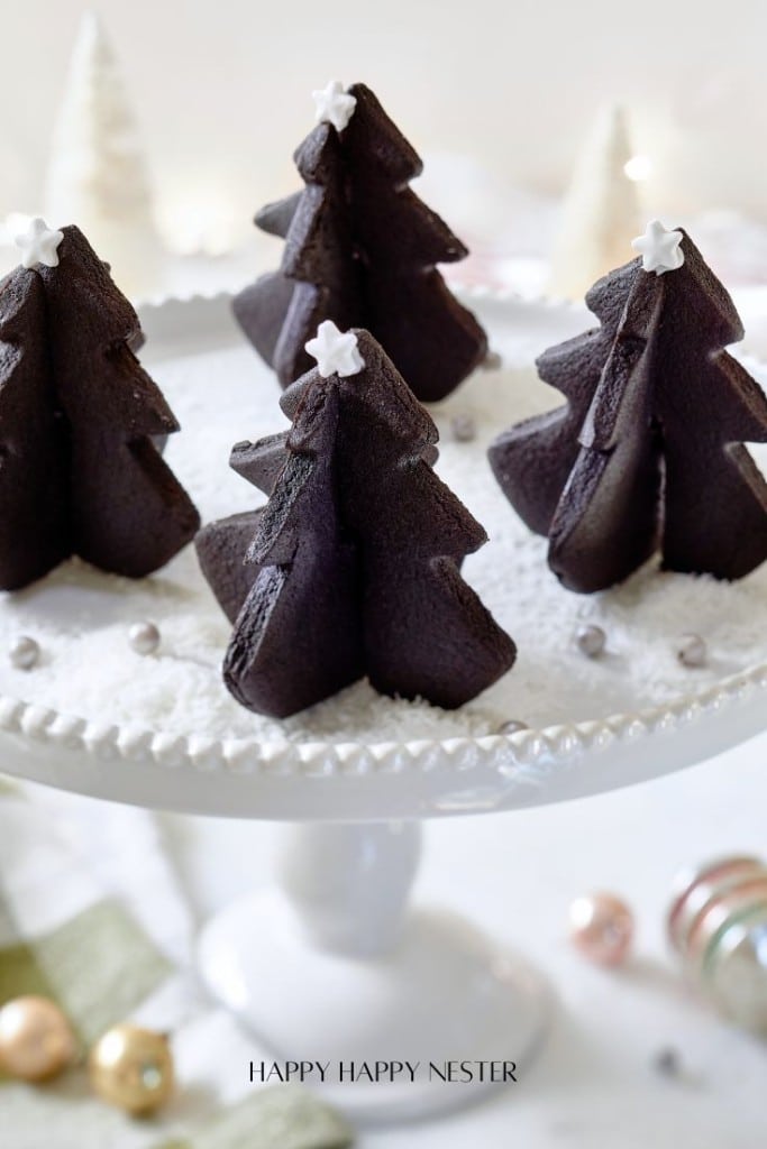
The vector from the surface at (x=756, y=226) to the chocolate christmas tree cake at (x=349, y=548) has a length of 54.1cm.
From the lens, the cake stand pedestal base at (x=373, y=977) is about 65.7cm away.
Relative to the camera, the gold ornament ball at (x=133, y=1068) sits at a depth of 60.6cm.
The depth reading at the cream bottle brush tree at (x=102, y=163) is 87.0cm.
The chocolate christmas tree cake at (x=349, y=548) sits 50.5cm from the camera.
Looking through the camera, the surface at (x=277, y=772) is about 47.6cm away.
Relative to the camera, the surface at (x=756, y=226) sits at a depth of 99.9cm.
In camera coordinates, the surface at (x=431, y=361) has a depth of 59.9cm.
